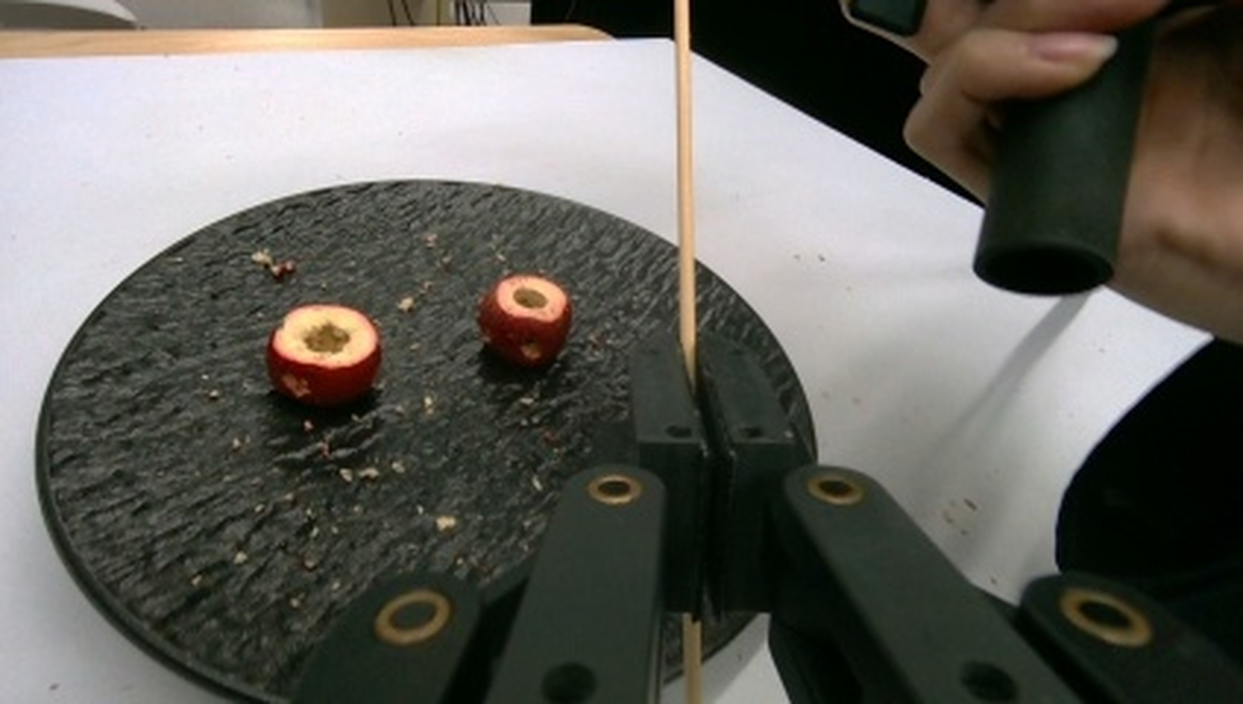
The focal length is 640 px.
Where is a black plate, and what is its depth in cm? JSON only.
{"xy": [238, 506], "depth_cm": 14.8}
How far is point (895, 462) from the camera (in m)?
0.232
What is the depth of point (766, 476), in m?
0.077
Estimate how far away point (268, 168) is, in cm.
28.2
